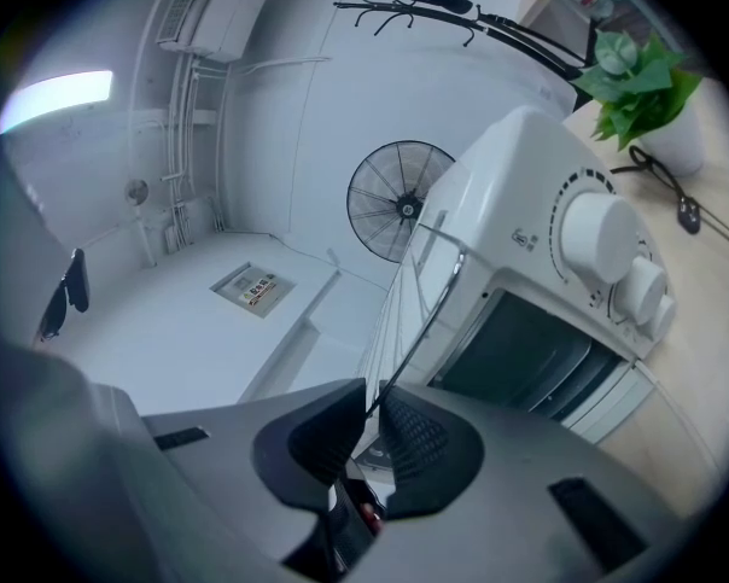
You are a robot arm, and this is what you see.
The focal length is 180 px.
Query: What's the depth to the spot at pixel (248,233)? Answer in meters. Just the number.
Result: 1.957
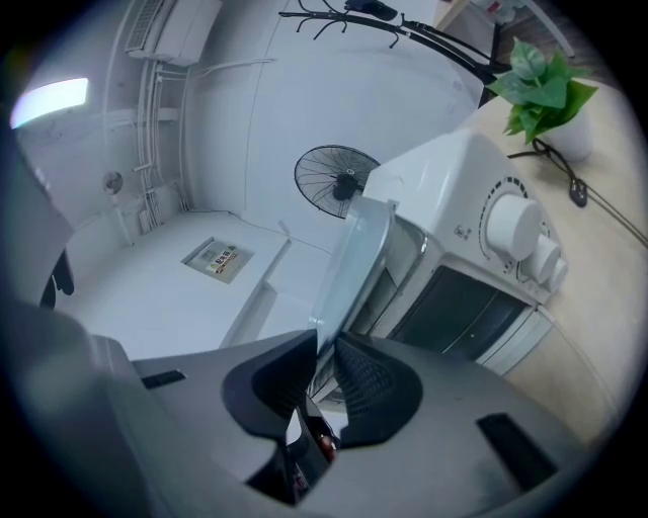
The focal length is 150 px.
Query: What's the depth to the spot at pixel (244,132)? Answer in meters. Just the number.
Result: 1.238
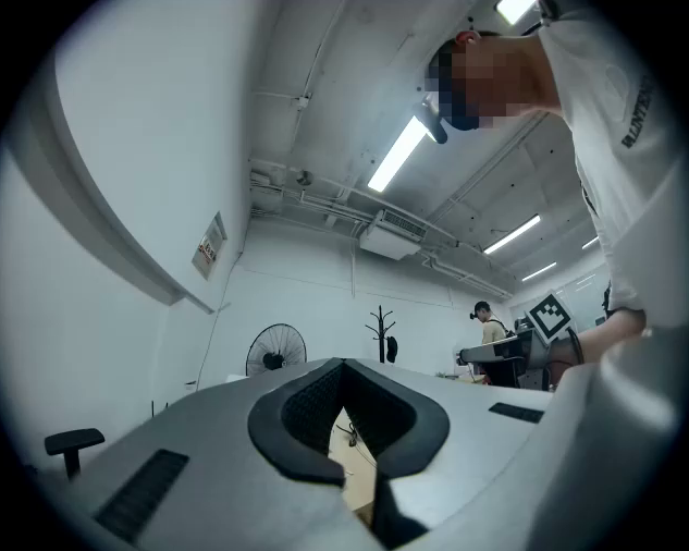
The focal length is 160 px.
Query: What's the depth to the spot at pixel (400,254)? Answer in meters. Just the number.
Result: 2.922
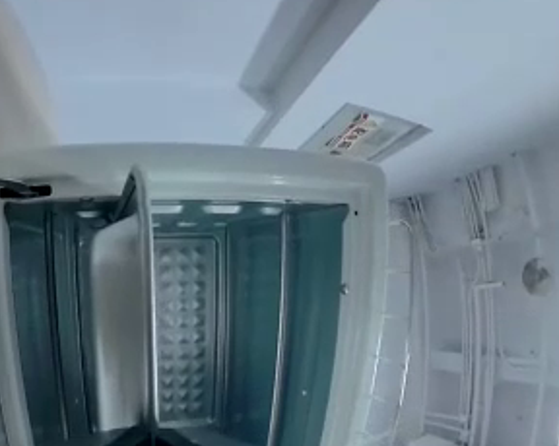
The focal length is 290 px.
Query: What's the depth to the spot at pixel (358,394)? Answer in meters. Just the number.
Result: 0.200
